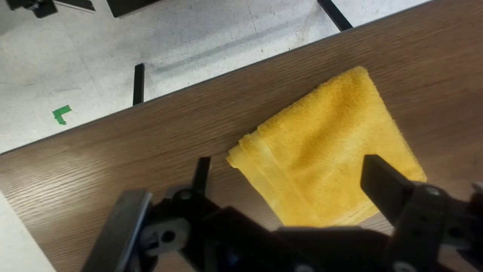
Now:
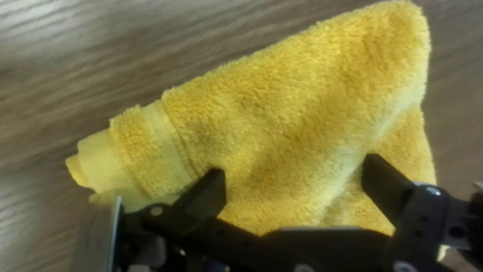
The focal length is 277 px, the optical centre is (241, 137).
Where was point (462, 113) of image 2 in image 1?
[448, 161]
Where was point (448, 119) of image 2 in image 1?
[439, 163]
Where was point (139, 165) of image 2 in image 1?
[283, 175]
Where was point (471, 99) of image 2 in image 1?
[454, 154]
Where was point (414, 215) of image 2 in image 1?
on the gripper
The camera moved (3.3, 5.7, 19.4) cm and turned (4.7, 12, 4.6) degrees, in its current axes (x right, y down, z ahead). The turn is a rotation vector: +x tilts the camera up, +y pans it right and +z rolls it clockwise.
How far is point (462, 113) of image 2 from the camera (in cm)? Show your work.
In image 1: (448, 161)
Lens distortion: small
Corrected for the turn = (448, 161) rotated by (-4.7, -12, -4.6) degrees = (372, 167)
Shift in x = 372 - 462 = -90 px
Pixels from centre = 372 - 241 = 131 px
Depth = (focal length · move right - pixels from centre · move ahead) / shift = (277 · 3.3 - 131 · 19.4) / (-90) = (914.1 - 2541.4) / (-90) = -1627.3 / (-90) = 18.1 cm
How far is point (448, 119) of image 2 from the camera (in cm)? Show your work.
In image 1: (439, 163)
Lens distortion: small
Corrected for the turn = (439, 163) rotated by (-4.7, -12, -4.6) degrees = (365, 170)
Shift in x = 365 - 448 = -83 px
Pixels from centre = 365 - 241 = 124 px
Depth = (focal length · move right - pixels from centre · move ahead) / shift = (277 · 3.3 - 124 · 19.4) / (-83) = (914.1 - 2405.6) / (-83) = -1491.5 / (-83) = 18.0 cm
